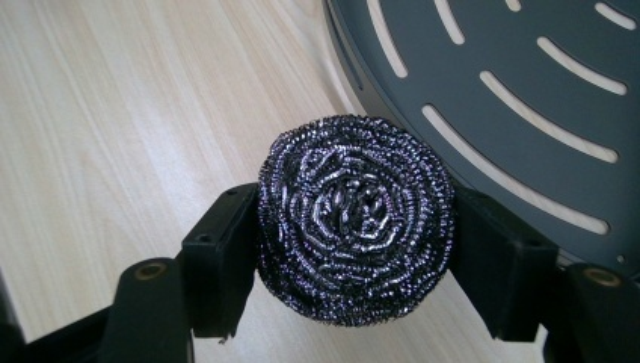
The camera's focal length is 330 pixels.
(1) what depth is the spot at 91,186 at
(1) 21.3 in
(2) 7.8 in
(3) 12.9 in
(4) 35.3 in
Solution: 2
(2) what depth is the spot at 157,289 at
(1) 1.1 in
(2) 2.3 in
Solution: 2
(3) what depth is the spot at 296,83 at
(1) 15.9 in
(2) 32.2 in
(3) 7.9 in
(4) 3.9 in
Solution: 3
(4) what depth is the spot at 452,319 at
(1) 16.0 in
(2) 6.9 in
(3) 10.5 in
Solution: 2
(5) what depth is the spot at 326,108 at
(1) 4.9 in
(2) 7.7 in
(3) 12.1 in
(4) 19.0 in
Solution: 2
